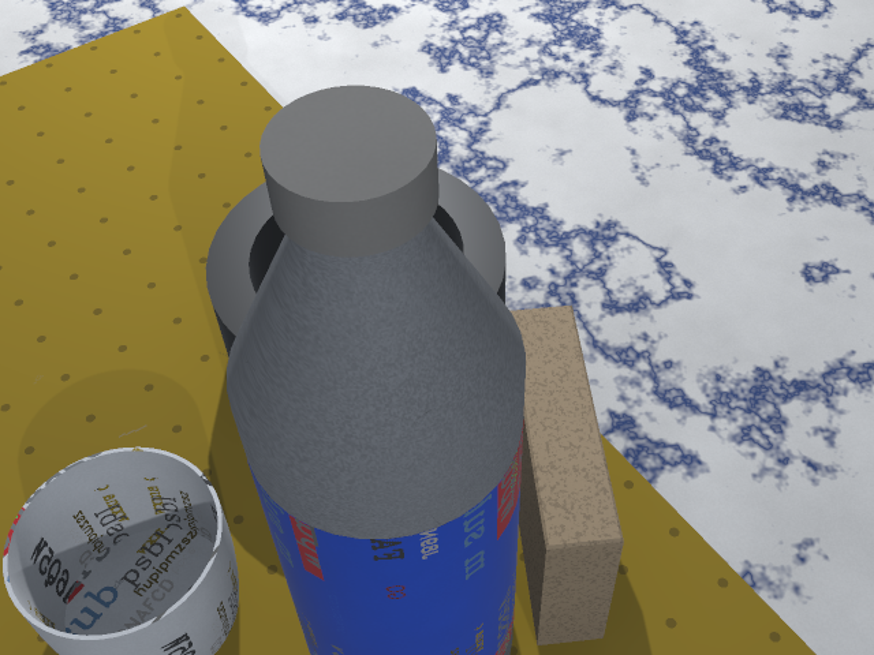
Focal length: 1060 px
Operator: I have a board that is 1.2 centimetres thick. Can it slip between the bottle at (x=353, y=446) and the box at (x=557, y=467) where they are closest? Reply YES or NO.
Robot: NO
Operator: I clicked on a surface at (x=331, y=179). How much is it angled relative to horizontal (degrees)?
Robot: 0 deg
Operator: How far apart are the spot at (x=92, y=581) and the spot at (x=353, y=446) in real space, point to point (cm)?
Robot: 18.4 centimetres
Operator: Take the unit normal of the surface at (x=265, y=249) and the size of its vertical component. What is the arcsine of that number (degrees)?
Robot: 0 deg
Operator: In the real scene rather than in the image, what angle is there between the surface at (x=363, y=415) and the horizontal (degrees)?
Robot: 65 deg
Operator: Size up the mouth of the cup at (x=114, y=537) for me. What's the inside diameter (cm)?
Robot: 5.9 centimetres
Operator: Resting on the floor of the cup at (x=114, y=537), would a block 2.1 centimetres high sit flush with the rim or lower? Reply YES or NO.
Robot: YES
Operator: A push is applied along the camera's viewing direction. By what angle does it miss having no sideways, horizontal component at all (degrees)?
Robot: 39 deg
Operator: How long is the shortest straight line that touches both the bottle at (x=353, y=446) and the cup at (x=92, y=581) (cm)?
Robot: 2.1 centimetres
